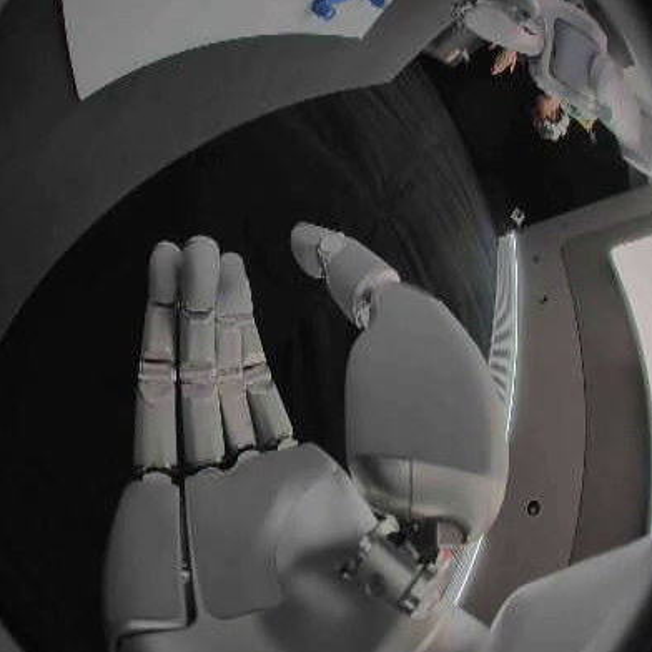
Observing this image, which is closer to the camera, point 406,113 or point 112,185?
point 112,185

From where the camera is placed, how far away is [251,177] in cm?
57.5

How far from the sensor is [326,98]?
81.7 cm

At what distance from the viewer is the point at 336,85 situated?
1.236ft

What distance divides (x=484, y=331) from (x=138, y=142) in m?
2.030

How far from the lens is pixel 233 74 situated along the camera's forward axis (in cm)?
16.7

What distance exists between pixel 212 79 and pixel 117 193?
0.476 feet

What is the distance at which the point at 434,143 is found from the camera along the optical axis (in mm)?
1521

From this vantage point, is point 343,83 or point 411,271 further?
point 411,271

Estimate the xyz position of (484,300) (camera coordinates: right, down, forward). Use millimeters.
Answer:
(1340, -160, 1637)

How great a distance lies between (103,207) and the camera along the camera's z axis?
0.504ft

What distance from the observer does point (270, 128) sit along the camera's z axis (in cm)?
63.3

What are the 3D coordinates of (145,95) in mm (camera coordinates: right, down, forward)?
(-142, -152, 105)

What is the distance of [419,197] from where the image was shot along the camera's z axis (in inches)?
45.70

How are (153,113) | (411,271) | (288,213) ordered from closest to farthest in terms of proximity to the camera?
(153,113)
(288,213)
(411,271)

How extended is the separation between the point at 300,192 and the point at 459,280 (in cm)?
117.7

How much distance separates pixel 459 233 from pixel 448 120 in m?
1.446

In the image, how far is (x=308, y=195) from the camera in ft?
2.261

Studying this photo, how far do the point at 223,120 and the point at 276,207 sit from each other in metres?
0.391

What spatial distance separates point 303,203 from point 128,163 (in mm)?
570

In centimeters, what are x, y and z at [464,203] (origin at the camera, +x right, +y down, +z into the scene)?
(125.5, -84.5, 168.6)

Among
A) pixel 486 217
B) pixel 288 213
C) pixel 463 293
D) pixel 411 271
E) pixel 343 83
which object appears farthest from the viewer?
pixel 486 217

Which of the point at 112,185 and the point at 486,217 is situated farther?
the point at 486,217
